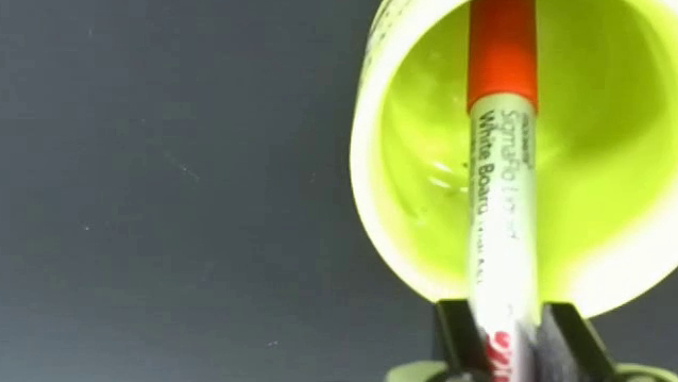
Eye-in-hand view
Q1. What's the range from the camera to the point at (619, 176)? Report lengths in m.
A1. About 0.210 metres

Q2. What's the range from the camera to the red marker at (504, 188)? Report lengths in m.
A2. About 0.182 metres

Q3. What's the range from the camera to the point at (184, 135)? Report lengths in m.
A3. About 0.277 metres

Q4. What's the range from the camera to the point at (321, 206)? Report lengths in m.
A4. About 0.284 metres

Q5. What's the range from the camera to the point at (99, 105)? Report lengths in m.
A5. About 0.275 metres

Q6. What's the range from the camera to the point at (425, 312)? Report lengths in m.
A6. About 0.299 metres

